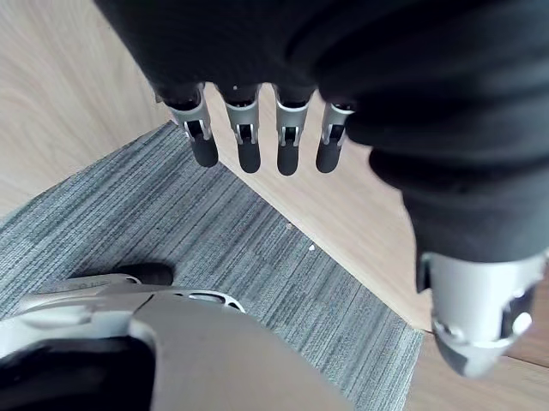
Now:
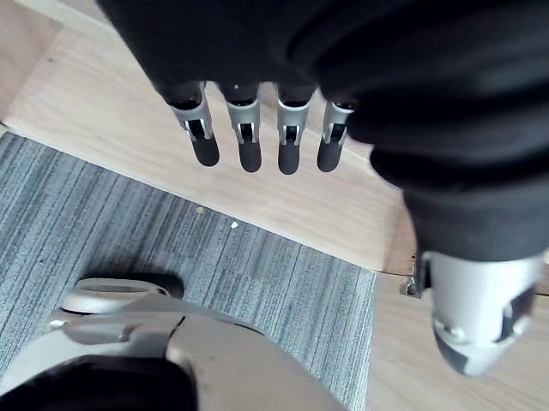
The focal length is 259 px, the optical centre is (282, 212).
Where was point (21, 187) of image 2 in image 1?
[163, 163]
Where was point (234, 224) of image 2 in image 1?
[311, 247]
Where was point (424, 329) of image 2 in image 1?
[473, 395]
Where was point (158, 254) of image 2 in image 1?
[247, 253]
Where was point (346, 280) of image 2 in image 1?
[392, 331]
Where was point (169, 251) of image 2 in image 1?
[256, 253]
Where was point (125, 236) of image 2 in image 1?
[226, 229]
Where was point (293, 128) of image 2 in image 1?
on the gripper
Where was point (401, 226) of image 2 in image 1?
hidden
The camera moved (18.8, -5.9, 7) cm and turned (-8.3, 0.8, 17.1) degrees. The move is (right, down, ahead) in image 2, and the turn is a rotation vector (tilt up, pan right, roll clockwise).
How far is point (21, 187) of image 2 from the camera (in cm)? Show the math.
Same point in image 1: (163, 163)
Lens distortion: small
With the camera's turn undone = (163, 163) rotated by (8.3, -0.8, -17.1) degrees = (140, 163)
Disparity in x = 140 - 21 = 119 px
Pixels from centre = 140 - 282 = -142 px
Depth = (focal length * move right - pixels from centre * move ahead) / disparity = (259 * 18.8 - (-142) * 7) / 119 = (4869.2 - (-994)) / 119 = 5863.2 / 119 = 49.3 cm
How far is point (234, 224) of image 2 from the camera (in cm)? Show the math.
Same point in image 1: (311, 247)
Lens distortion: small
With the camera's turn undone = (311, 247) rotated by (8.3, -0.8, -17.1) degrees = (311, 200)
Disparity in x = 311 - 234 = 77 px
Pixels from centre = 311 - 282 = 29 px
Depth = (focal length * move right - pixels from centre * move ahead) / disparity = (259 * 18.8 - 29 * 7) / 77 = (4869.2 - 203) / 77 = 4666.2 / 77 = 60.6 cm
